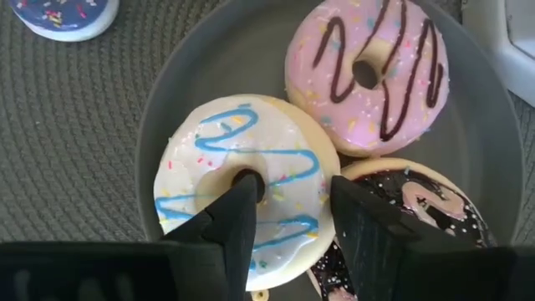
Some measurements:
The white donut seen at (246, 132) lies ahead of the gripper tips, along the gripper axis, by 16mm.
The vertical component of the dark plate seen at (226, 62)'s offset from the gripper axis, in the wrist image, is 49mm up.
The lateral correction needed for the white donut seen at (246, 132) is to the left.
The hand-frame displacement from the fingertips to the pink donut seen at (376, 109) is 41mm to the right, 30mm up and 30mm forward.
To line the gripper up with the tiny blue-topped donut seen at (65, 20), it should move 108mm to the left and 69mm up.
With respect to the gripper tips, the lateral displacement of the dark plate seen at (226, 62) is 34mm to the left.
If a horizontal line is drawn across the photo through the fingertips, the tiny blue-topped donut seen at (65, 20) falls above it.
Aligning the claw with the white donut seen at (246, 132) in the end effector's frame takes 20mm to the left and 22mm up.
